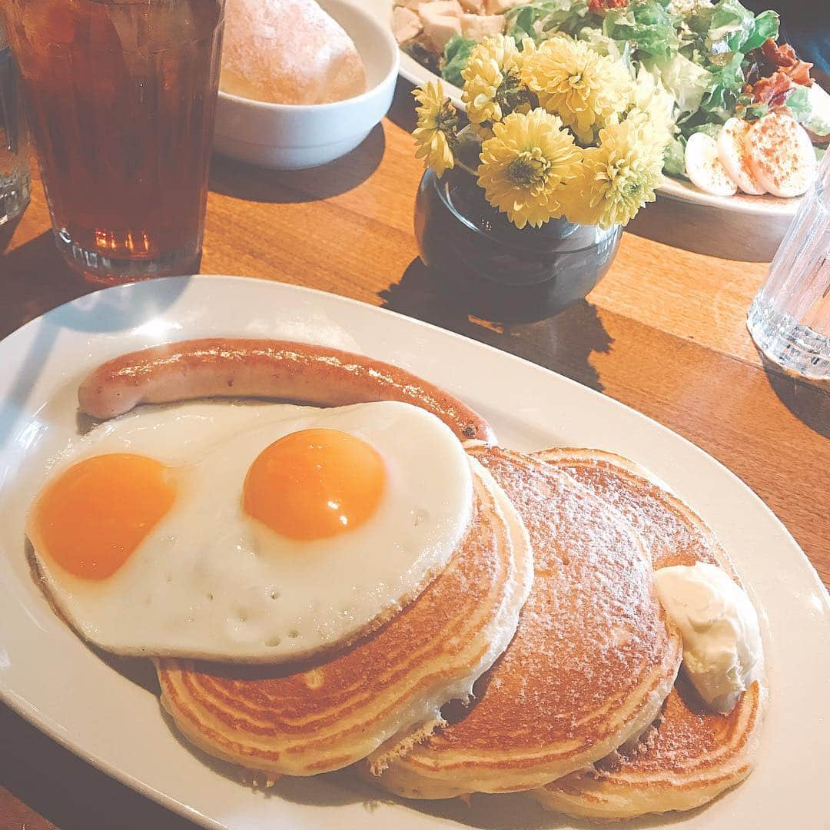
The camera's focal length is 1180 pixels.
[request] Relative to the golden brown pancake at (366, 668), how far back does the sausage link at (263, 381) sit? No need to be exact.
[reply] Roughly 87 mm
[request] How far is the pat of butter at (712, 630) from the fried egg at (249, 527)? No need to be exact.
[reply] Roughly 152 mm
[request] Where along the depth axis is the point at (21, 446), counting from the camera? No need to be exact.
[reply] Roughly 414 mm
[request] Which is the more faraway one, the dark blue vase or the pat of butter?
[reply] The dark blue vase
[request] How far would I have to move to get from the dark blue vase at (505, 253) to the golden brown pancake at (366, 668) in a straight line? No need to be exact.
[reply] Roughly 187 mm
